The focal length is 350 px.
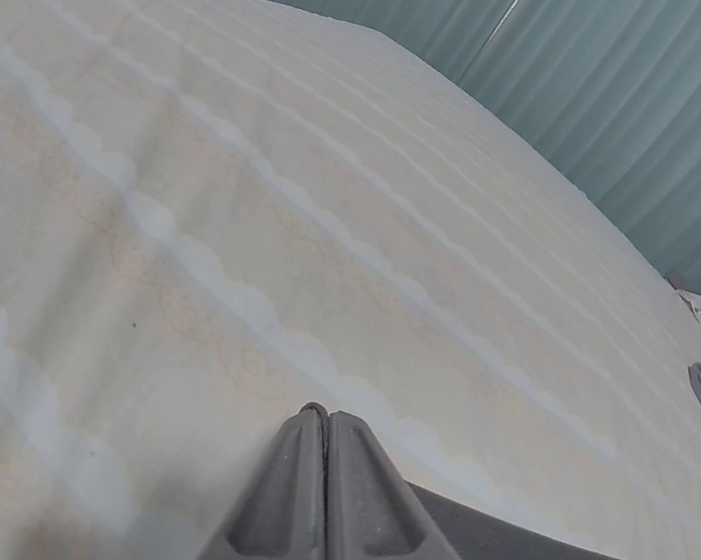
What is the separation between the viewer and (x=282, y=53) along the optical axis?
339 millimetres

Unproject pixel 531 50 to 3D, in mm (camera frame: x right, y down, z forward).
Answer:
(743, -894, 1136)

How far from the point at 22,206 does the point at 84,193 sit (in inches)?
1.02

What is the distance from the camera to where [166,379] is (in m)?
0.100

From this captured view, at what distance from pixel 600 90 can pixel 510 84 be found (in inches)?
14.74

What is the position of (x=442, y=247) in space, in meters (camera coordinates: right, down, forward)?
(0.064, -0.022, 0.241)

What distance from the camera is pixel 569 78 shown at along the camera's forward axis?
112.8cm

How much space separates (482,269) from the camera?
25.3 centimetres

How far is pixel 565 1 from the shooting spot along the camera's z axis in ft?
3.211

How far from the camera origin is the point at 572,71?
111.1 centimetres

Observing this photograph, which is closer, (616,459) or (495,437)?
(495,437)

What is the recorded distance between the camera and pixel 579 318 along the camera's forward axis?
30.4cm

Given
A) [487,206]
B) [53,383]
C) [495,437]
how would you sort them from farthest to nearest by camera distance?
[487,206] → [495,437] → [53,383]

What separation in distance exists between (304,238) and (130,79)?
15.6 centimetres

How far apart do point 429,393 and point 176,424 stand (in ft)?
0.347

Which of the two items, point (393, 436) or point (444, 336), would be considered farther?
point (444, 336)

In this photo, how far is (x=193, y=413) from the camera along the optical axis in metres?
0.099

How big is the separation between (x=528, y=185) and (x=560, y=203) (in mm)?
129

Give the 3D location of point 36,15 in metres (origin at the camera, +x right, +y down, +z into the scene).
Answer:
(-0.244, -0.200, 0.160)

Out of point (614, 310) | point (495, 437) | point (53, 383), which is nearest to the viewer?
point (53, 383)

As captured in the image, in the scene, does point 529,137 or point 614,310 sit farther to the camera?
point 529,137

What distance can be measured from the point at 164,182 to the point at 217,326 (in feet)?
0.250

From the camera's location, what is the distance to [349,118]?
0.303 metres
